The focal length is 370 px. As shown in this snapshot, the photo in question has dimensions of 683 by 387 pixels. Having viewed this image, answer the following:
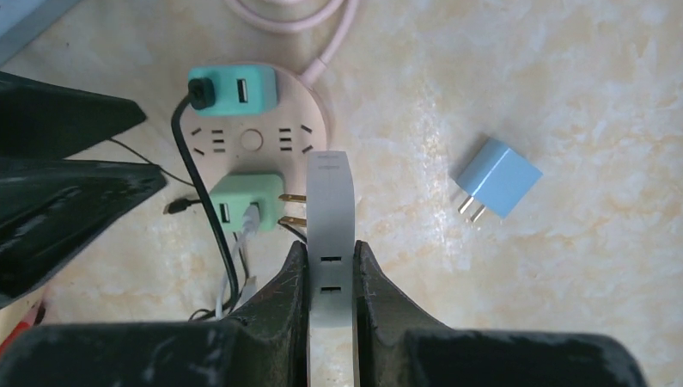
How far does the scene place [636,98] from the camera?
10.44 inches

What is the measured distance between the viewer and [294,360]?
0.068 meters

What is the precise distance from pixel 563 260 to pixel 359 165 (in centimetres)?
18.8

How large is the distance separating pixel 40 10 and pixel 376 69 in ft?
0.718

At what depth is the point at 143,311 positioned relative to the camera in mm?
326

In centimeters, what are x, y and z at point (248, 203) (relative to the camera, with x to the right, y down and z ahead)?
(-5.3, 0.6, 21.5)

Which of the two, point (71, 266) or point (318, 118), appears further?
point (71, 266)

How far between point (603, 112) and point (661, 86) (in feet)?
0.139

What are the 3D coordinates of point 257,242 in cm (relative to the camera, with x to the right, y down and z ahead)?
(-6.9, 4.0, 30.5)

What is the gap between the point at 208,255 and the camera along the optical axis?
1.014 feet

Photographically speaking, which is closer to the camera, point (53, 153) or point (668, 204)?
point (53, 153)

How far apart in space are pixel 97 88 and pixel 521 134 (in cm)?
31.3

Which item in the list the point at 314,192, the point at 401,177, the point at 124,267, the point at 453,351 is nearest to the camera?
the point at 453,351

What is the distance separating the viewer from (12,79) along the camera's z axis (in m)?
0.177

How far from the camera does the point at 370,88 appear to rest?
26.7 cm

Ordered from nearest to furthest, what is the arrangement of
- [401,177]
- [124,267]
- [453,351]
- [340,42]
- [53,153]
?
[453,351], [53,153], [340,42], [401,177], [124,267]

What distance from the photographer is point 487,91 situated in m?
0.266

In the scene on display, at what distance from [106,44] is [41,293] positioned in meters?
0.214

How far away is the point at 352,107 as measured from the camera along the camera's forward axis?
0.890ft

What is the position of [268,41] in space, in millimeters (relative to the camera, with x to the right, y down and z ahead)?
(-51, -105, 259)

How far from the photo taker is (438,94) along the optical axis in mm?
267
